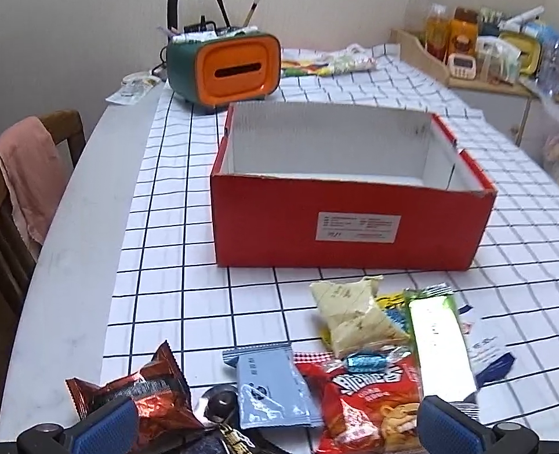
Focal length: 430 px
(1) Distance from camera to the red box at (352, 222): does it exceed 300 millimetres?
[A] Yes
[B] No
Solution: A
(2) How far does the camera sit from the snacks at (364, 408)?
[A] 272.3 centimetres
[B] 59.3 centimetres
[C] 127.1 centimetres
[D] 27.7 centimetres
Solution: D
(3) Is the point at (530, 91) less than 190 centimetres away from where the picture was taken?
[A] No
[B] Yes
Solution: B
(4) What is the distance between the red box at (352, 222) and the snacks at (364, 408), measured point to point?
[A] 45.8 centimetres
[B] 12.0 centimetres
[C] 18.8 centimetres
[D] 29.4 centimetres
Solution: C
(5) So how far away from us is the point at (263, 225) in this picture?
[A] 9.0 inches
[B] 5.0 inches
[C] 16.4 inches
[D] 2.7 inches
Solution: C
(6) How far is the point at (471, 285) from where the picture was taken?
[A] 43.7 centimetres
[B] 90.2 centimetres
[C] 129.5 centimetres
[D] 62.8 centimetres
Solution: A
